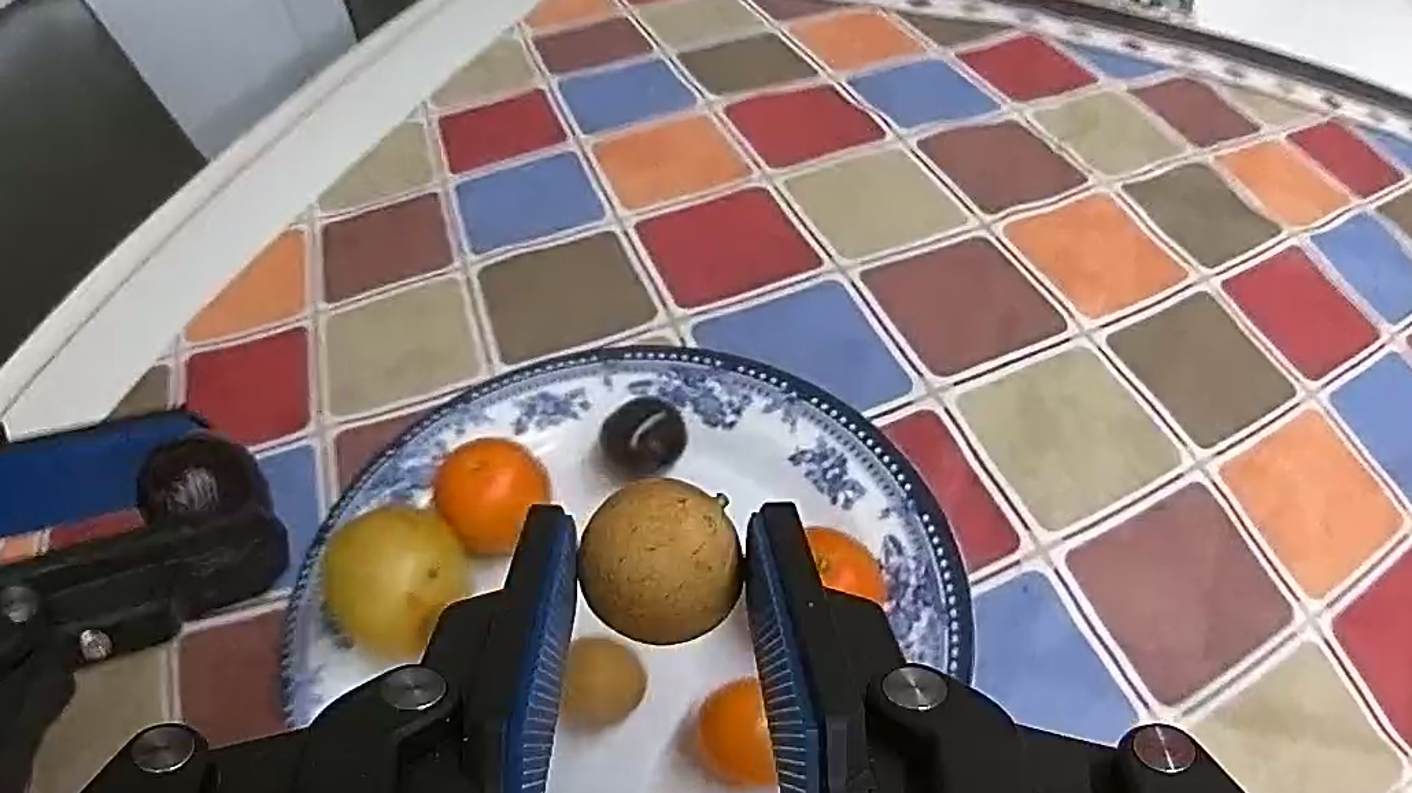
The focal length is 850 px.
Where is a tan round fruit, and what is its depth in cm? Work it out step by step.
Position in the image: (662, 573)
Edges: (660, 478), (660, 644)
Size in the image = 644 − 478 = 166 px
Physical size ≈ 2.4 cm
Distance = focal length × physical size ÷ size in the image = 850 × 2.4 ÷ 166 = 12.3 cm
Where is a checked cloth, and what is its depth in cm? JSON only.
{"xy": [1128, 248], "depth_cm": 35.0}
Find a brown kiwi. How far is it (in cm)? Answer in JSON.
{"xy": [603, 682], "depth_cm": 22.0}
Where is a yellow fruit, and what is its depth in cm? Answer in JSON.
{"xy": [395, 580], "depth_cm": 22.8}
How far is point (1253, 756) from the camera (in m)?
0.187
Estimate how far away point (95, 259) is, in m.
0.701
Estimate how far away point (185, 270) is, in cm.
42.2
